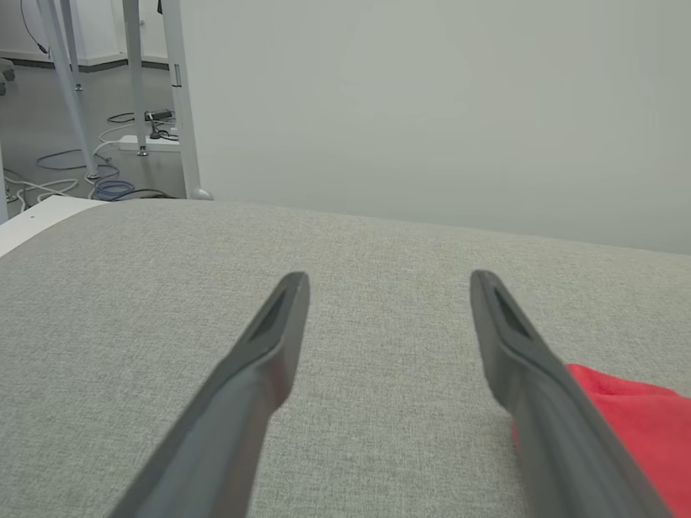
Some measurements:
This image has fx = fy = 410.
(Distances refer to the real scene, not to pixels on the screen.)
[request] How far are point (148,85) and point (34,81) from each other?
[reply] 0.70 metres.
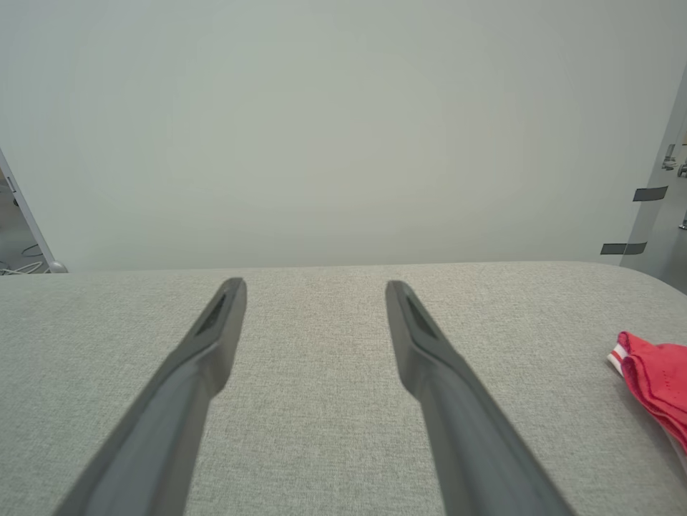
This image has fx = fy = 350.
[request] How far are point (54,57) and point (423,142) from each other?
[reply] 0.65 metres.
